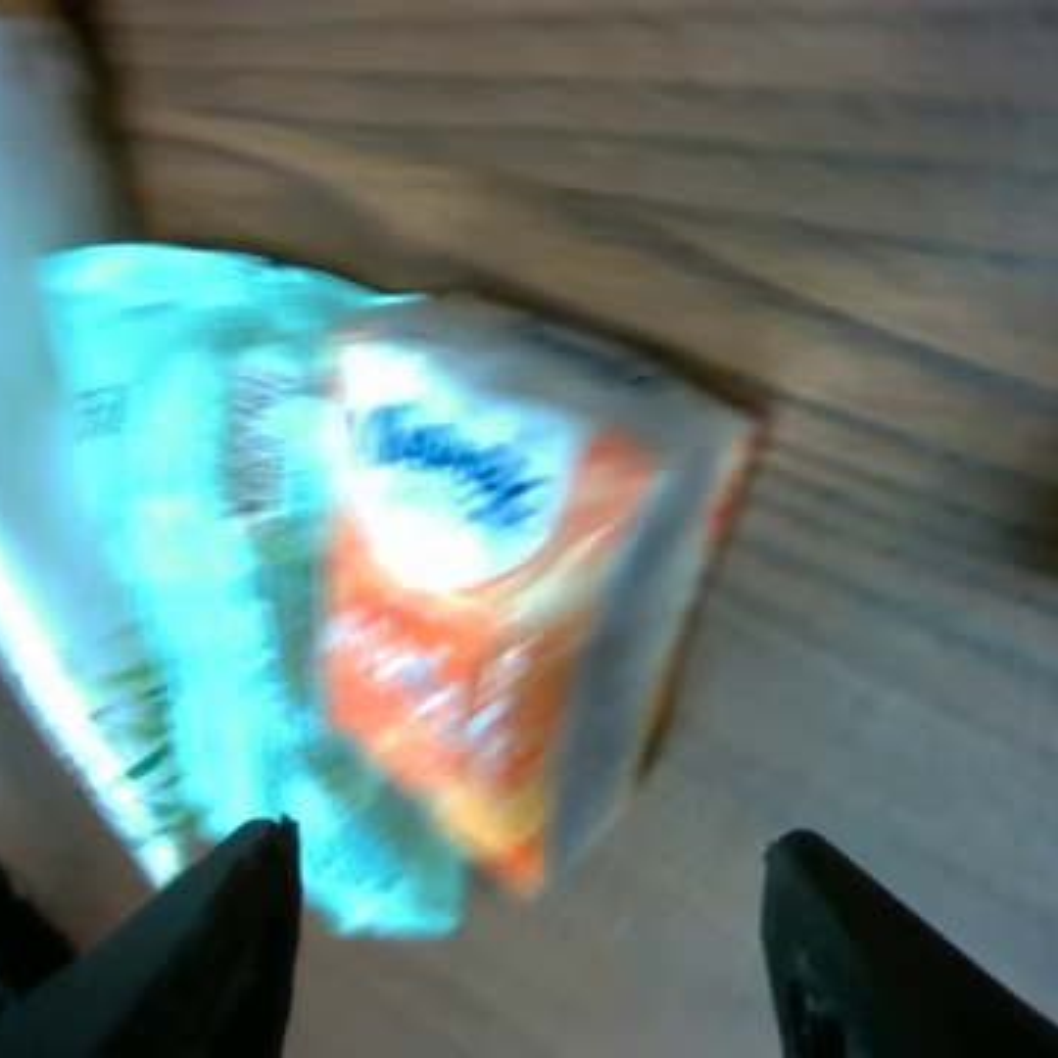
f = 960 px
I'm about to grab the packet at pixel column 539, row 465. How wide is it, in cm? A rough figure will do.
5 centimetres
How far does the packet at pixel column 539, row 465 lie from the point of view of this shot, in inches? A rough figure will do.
4 inches
